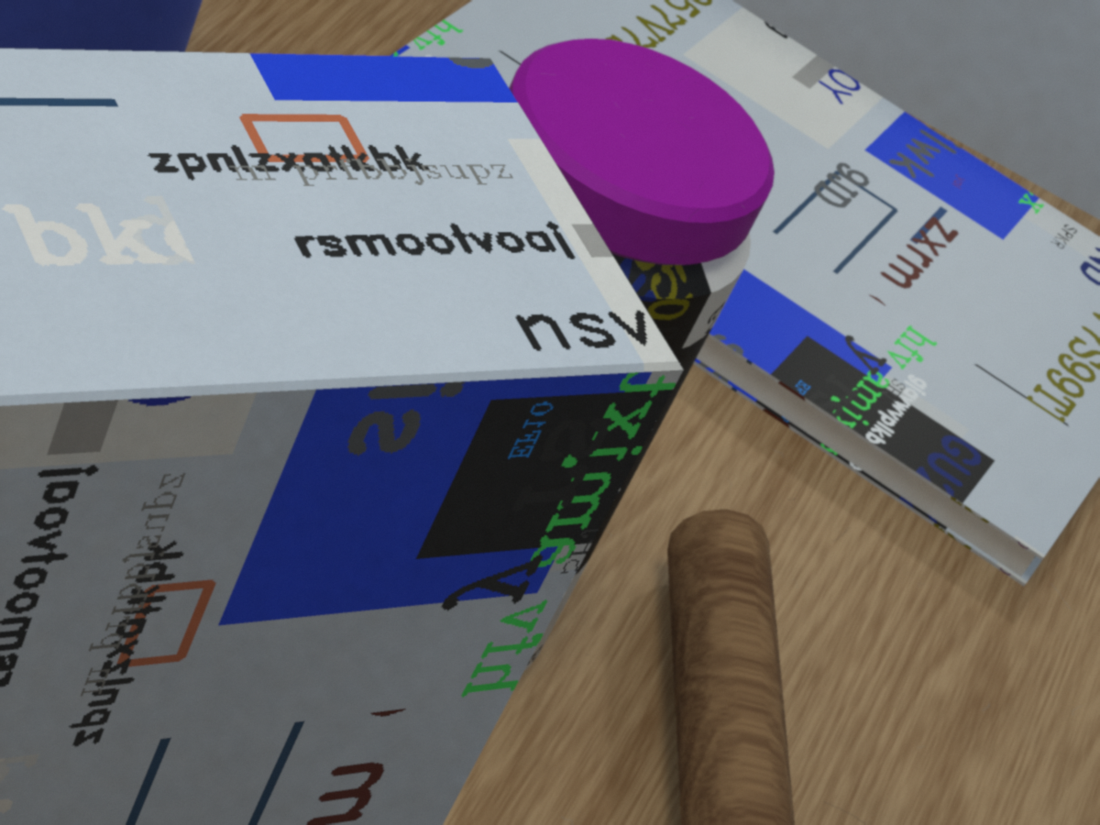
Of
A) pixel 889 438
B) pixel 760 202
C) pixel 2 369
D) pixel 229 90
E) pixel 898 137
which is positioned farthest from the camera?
pixel 898 137

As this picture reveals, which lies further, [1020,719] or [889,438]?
[889,438]

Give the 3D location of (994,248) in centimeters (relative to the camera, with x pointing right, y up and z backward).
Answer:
(13.2, 4.9, -82.2)

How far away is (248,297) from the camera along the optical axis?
1.077ft

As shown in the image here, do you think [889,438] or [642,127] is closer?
[642,127]

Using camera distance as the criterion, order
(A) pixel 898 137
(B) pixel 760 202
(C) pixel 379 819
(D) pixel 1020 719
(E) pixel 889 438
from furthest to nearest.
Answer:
1. (A) pixel 898 137
2. (E) pixel 889 438
3. (D) pixel 1020 719
4. (B) pixel 760 202
5. (C) pixel 379 819

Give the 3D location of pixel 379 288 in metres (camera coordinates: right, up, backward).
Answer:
(-0.021, 0.015, -0.338)

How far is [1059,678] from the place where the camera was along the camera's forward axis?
2.319ft

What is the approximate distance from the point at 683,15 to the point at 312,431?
54.8 cm

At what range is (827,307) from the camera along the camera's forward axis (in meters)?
0.769

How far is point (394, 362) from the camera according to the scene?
329mm

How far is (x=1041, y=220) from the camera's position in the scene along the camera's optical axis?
0.844m

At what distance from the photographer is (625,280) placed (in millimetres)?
358

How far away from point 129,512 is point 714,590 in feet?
1.104

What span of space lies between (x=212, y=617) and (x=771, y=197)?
47.4 centimetres

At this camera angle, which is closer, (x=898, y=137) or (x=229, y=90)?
(x=229, y=90)

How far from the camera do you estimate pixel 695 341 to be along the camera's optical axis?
564 mm

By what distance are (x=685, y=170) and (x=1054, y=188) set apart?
1.547 feet

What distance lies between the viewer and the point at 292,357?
12.72 inches

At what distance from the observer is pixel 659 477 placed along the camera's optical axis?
70.8 centimetres

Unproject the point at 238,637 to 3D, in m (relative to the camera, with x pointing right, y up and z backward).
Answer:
(-0.040, -0.029, -0.352)

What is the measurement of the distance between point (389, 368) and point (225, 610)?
41 millimetres

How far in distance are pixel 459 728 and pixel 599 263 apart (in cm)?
7.4
